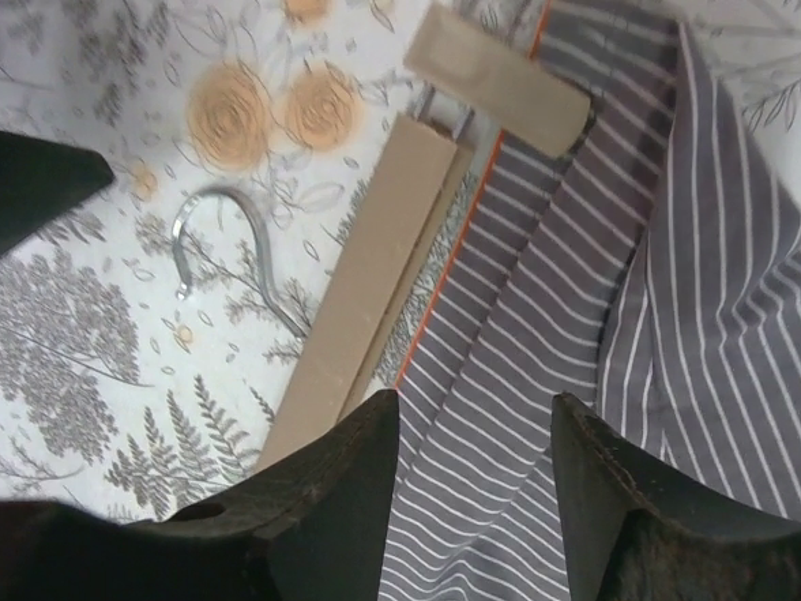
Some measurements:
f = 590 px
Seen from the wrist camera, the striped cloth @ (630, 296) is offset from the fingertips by 4.6 cm right.
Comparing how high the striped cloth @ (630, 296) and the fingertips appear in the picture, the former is higher.
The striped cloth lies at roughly 17.6 cm from the camera.
